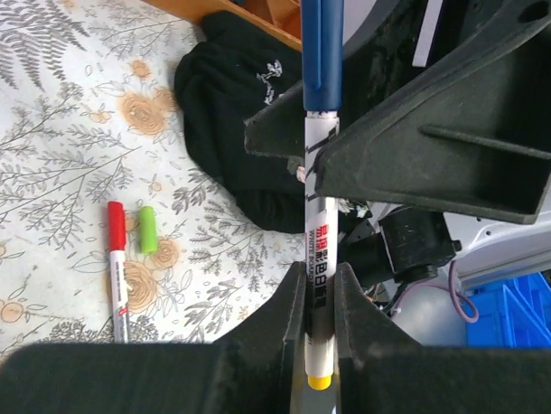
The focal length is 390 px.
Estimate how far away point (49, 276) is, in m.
0.268
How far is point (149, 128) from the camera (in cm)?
37.7
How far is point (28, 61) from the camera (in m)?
0.312
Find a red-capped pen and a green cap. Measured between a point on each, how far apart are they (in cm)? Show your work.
Red-capped pen: at (116, 271), depth ~ 29.5 cm
Green cap: at (148, 229), depth ~ 32.8 cm
Offset in the image plane ~ 3.3 cm
Depth offset = 32.8 - 29.5 = 3.3 cm
Straight-line distance = sqrt(offset in the image plane**2 + depth offset**2) = sqrt(3.3**2 + 3.3**2) = 4.7 cm
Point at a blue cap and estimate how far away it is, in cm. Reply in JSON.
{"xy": [322, 54], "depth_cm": 10.3}
